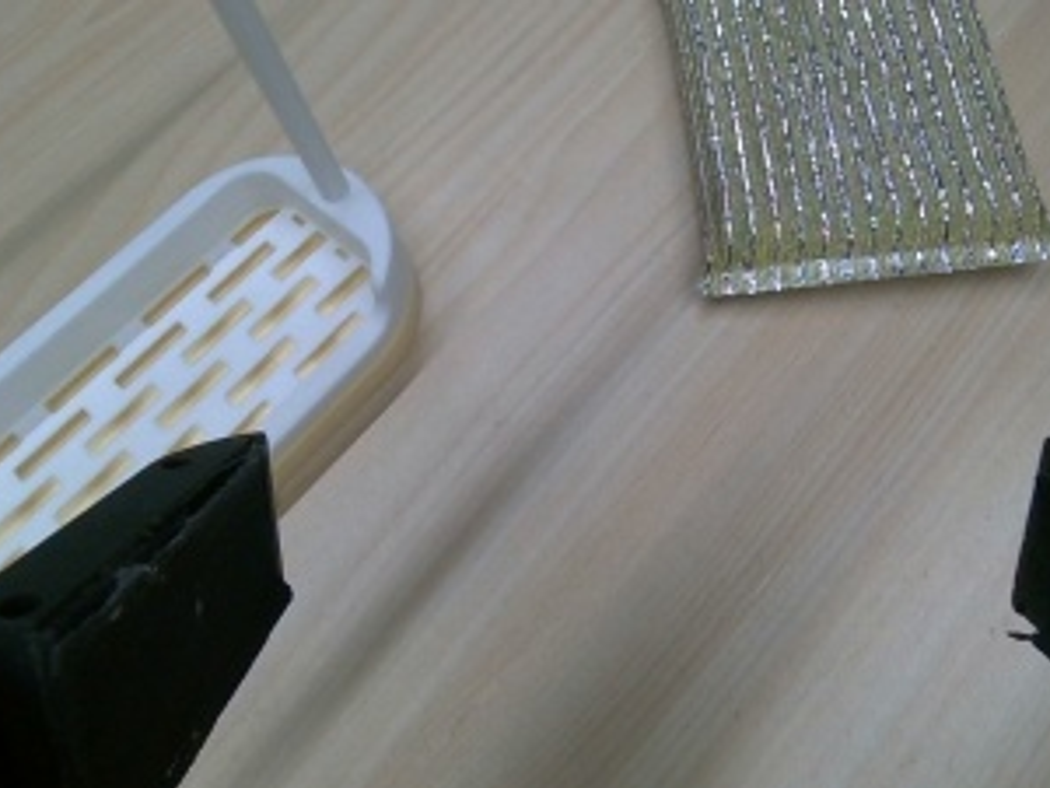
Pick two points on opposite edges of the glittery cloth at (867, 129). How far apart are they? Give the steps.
Real size ≈ 9.3 cm
Opposite edges: (693, 149), (1010, 113)
Apparent size = √((1010 - 693)² + (149 - 113)²) = 319 px
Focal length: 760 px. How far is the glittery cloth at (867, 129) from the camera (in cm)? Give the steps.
Depth = focal length · real size / apparent size = 760 · 9.3 / 319 = 22.2 cm
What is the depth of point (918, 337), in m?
0.202
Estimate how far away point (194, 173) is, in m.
0.230
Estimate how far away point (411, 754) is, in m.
0.174
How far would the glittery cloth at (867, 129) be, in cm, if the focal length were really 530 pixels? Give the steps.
Depth = focal length · real size / apparent size = 530 · 9.3 / 319 = 15.5 cm
